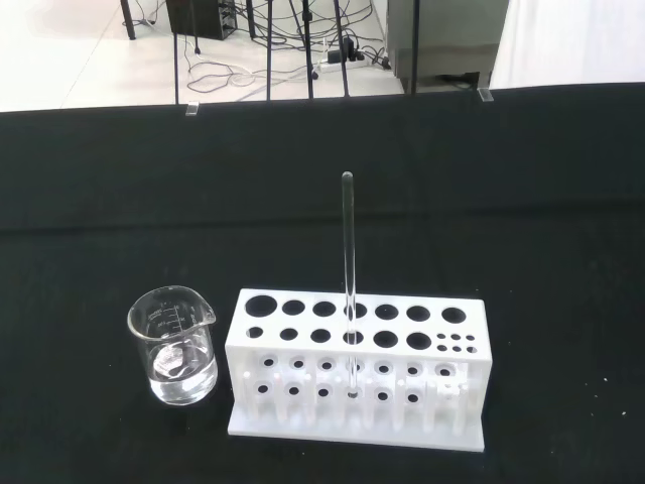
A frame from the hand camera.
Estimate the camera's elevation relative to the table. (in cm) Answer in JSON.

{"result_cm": 50.2}

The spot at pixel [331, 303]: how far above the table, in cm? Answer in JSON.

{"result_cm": 8.0}

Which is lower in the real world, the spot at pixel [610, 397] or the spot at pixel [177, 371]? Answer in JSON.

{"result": "spot at pixel [610, 397]"}

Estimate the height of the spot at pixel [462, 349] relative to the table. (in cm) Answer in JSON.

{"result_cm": 8.7}

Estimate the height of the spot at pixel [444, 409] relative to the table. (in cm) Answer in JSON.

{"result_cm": 2.2}

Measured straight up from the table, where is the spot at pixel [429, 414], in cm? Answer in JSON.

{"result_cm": 2.9}

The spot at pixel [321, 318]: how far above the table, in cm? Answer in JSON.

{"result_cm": 8.7}

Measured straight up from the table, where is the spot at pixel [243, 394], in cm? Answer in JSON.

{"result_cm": 3.4}

